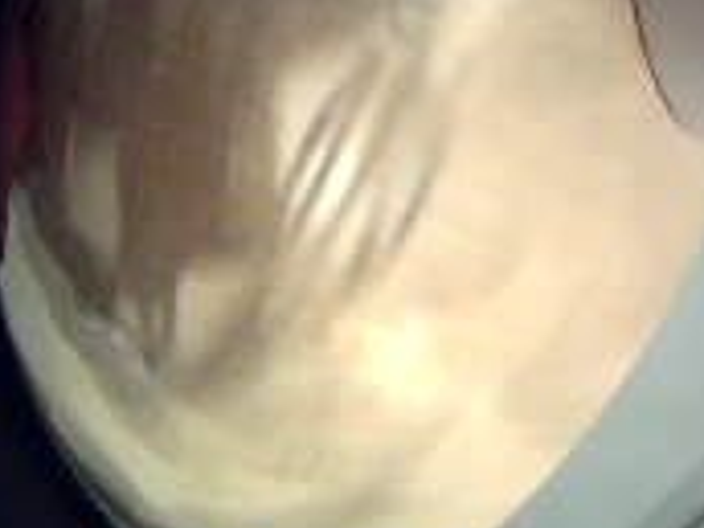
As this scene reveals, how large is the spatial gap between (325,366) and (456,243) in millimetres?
65

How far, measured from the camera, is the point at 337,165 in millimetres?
87

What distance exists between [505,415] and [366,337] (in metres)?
0.095

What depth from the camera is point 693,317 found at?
1.143 ft

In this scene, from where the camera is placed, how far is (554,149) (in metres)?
0.083

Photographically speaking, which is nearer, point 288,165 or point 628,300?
point 288,165

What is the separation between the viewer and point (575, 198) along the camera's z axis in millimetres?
92

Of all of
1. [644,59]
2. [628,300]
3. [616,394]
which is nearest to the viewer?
[644,59]

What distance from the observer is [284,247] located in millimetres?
99

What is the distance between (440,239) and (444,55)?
57mm

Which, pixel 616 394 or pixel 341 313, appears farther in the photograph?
pixel 616 394

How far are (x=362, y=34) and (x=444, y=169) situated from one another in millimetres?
45

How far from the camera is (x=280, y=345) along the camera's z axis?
0.382ft

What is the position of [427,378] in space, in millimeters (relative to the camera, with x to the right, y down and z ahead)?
(27, 47, 129)

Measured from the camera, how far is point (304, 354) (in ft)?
0.389

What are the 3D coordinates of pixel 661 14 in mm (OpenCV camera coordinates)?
(90, -80, 40)

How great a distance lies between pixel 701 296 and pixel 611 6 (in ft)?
2.079

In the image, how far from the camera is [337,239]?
0.098 metres

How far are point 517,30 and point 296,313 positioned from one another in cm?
11.3

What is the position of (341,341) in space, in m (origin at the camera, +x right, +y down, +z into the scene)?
(-0.005, 0.026, 0.116)

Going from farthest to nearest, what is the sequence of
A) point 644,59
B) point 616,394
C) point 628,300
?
point 616,394 > point 628,300 > point 644,59

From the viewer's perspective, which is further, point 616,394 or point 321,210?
point 616,394

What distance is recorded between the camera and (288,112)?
0.264 ft
